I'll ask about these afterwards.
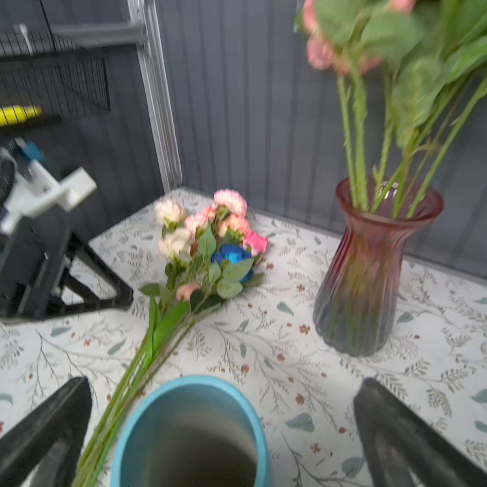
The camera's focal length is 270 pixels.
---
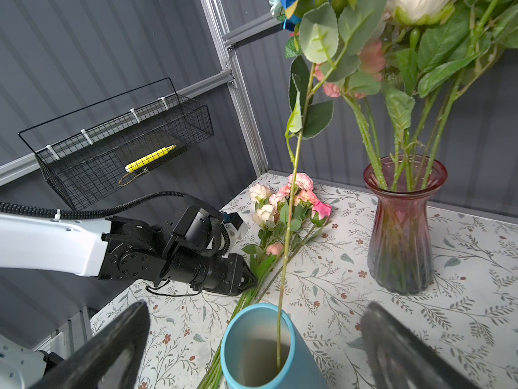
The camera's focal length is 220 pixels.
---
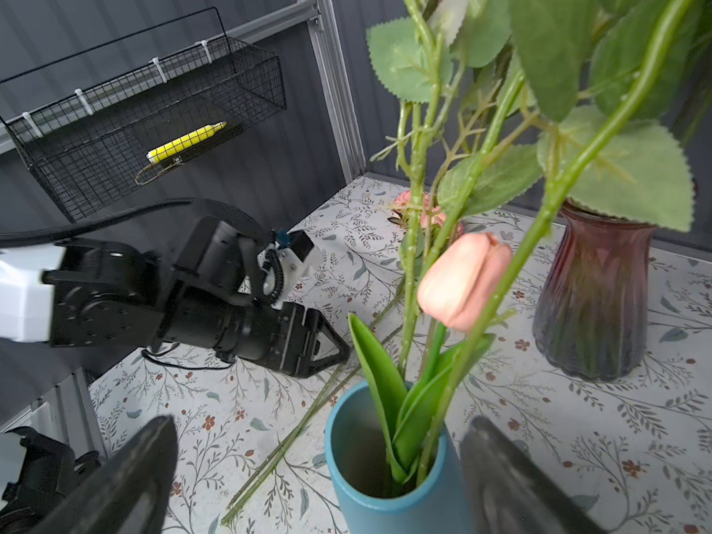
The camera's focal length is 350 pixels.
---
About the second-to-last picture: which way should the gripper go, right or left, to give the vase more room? left
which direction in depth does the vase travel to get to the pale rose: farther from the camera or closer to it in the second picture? farther
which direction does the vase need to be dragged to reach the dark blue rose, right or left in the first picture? left
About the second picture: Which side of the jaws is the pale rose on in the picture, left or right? right
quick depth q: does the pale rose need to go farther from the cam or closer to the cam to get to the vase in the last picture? farther
